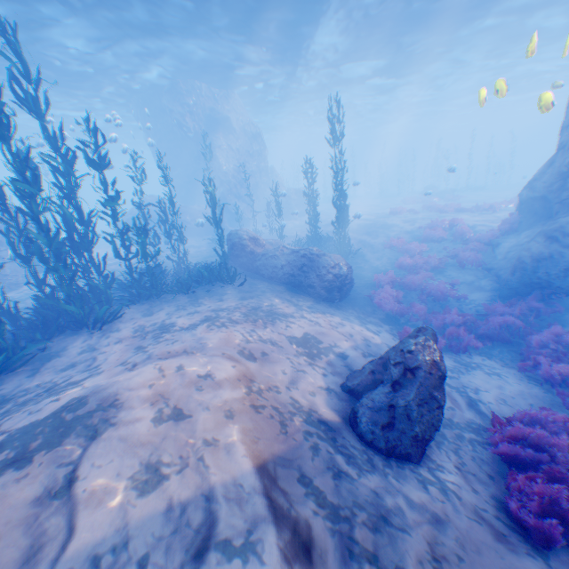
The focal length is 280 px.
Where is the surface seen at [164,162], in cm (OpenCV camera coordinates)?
(-1271, -1290, 3002)

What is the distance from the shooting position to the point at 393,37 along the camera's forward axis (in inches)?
805

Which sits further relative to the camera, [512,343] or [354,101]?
[354,101]

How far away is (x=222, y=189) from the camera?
2650 centimetres

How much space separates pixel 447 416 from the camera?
6.17 m

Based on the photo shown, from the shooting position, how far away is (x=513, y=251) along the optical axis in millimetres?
12789

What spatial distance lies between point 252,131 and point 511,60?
86.5 ft

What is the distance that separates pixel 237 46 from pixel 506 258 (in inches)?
823

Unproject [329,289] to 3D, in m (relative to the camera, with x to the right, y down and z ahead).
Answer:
(1.87, 0.20, 11.86)

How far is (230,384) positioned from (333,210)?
1312 inches

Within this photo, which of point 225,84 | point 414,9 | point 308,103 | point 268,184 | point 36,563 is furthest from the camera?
point 308,103

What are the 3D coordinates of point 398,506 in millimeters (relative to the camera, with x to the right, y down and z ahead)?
(1421, 2759, 3539)

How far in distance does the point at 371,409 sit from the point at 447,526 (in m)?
1.73

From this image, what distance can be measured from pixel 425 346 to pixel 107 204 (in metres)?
10.2

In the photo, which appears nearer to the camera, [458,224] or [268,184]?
[458,224]

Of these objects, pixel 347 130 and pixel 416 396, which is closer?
pixel 416 396

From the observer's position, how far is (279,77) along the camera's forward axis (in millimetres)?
25641

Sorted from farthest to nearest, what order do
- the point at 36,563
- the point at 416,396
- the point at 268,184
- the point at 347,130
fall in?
the point at 347,130
the point at 268,184
the point at 416,396
the point at 36,563

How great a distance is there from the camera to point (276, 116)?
130ft

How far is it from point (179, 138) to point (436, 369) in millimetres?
30437

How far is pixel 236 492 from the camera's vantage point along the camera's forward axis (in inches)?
119

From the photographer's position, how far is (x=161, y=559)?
7.67 ft

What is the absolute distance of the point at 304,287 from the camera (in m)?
12.0
